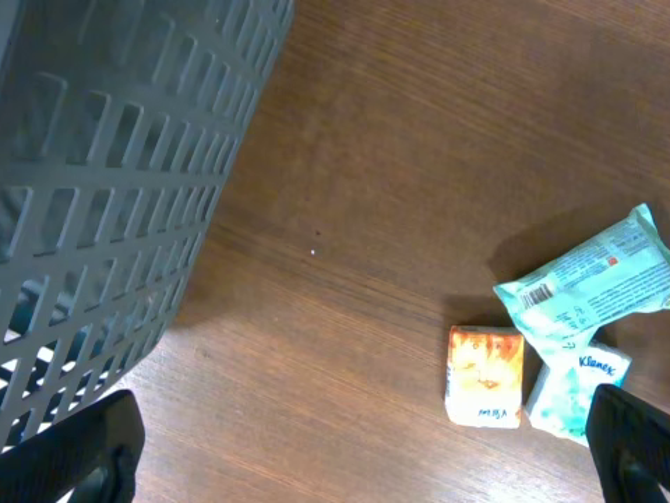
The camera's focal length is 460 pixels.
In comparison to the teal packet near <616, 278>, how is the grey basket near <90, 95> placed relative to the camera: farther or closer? Closer
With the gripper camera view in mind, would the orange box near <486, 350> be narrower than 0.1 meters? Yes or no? Yes
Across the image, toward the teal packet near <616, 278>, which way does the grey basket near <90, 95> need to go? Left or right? Right
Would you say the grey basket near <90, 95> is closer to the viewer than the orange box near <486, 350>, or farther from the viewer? Closer
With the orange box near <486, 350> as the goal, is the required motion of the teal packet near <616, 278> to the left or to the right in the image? Left
